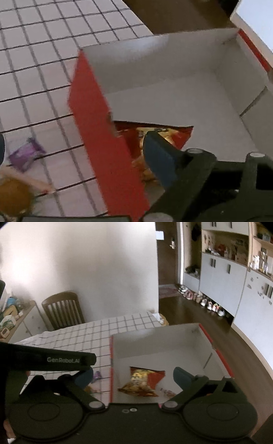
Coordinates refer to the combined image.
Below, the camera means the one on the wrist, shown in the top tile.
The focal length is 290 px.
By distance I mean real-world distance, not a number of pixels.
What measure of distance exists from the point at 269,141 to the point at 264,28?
160.2 cm

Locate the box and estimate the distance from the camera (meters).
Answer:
(104, 138), 0.298 meters

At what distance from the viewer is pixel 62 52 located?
43.5 cm

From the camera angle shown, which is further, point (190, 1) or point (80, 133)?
point (190, 1)

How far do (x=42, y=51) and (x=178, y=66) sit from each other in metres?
0.213

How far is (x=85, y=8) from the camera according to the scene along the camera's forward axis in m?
0.507

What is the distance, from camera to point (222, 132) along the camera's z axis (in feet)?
1.465

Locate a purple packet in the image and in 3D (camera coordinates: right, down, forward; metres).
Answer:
(26, 153), at (-0.130, 0.054, 0.327)

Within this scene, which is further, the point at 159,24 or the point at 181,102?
the point at 159,24

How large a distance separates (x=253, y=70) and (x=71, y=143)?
298mm

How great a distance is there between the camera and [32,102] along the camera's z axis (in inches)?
14.66

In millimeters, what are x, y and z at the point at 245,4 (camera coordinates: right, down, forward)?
(795, -696, 1815)

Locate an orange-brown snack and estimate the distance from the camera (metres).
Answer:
[11,195], 0.279 metres

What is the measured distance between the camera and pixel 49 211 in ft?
1.009

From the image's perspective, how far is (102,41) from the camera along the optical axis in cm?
47.4

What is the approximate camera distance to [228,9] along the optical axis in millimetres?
2030

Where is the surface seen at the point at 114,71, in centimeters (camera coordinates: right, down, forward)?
(-2.8, -5.2, 37.8)

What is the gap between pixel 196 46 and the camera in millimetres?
420

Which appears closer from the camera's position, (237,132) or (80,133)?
(80,133)

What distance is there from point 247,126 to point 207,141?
0.091 metres
